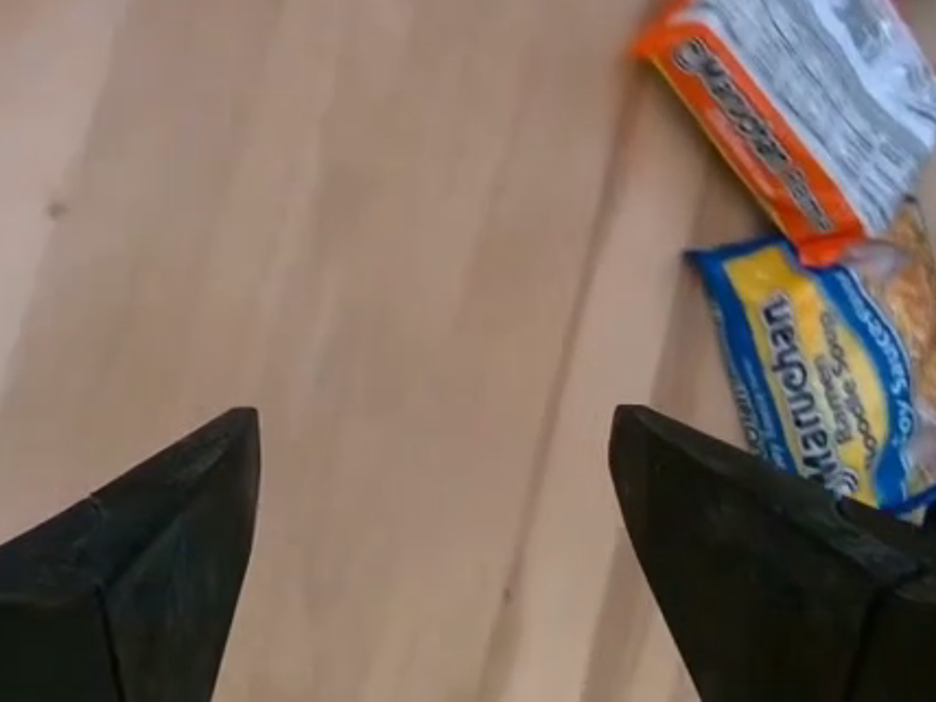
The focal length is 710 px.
Input: Do you know how far the fingertips are from the packets seen at (797, 66) in m? A rough figure will do. Reply in plain English.
Output: The distance separating the packets seen at (797, 66) from the fingertips is 0.25 meters.
